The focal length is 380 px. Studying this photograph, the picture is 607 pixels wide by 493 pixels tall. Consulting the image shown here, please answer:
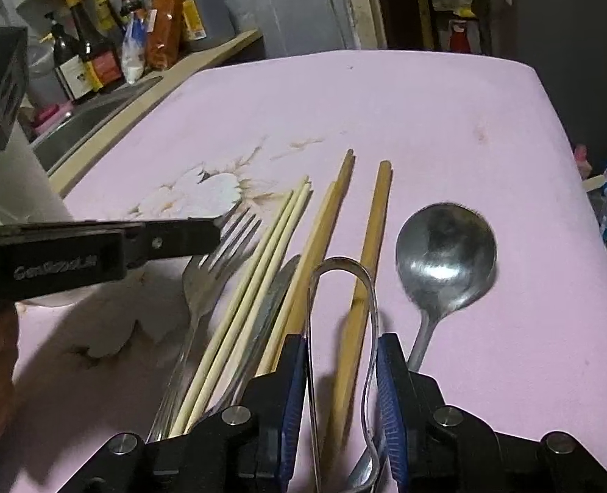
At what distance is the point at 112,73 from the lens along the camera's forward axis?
0.70 metres

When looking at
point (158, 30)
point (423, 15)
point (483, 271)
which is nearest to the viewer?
point (483, 271)

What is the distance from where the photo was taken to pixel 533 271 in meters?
0.15

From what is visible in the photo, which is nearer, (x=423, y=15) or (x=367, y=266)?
(x=367, y=266)

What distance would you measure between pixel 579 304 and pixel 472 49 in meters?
1.65

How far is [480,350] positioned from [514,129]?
0.18m

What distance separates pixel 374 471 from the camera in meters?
0.11

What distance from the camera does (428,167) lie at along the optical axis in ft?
0.74

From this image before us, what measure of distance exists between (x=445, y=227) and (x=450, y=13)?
1.83 m

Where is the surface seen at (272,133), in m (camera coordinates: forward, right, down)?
(0.309, -0.028, -0.096)

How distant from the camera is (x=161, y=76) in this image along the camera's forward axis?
24.40 inches

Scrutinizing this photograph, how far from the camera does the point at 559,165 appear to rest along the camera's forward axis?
19.5 cm

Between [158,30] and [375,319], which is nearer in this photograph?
[375,319]

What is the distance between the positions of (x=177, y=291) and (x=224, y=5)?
700 millimetres

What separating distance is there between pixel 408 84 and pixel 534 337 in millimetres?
267

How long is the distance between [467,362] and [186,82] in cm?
53.7

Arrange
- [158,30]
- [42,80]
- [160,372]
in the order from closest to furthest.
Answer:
[160,372]
[158,30]
[42,80]

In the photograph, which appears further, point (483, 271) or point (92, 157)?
point (92, 157)

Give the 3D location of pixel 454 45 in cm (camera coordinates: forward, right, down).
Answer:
(137.8, 64.2, -88.6)

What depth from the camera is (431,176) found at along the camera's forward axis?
21.7 cm

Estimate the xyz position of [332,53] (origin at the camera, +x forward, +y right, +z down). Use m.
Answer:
(0.422, 0.032, -0.240)

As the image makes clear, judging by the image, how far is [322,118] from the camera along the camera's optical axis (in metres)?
0.31

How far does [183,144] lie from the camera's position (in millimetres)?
348
